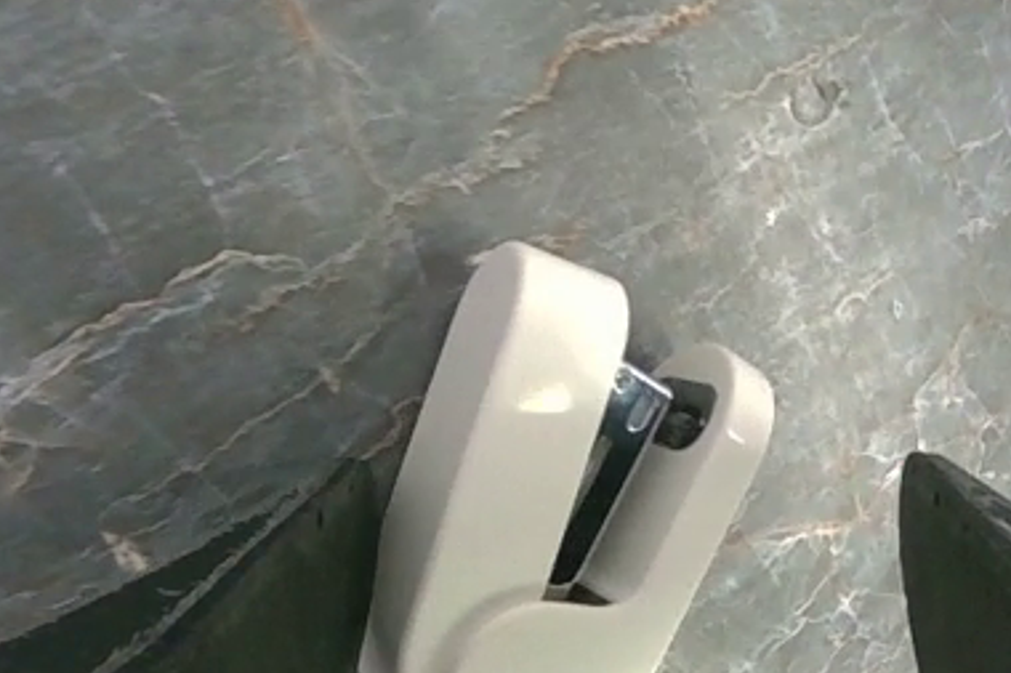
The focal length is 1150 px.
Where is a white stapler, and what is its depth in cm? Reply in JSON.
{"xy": [583, 458], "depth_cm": 13.7}
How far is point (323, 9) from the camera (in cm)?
14.5
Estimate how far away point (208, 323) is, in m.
0.14
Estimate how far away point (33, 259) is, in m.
0.13
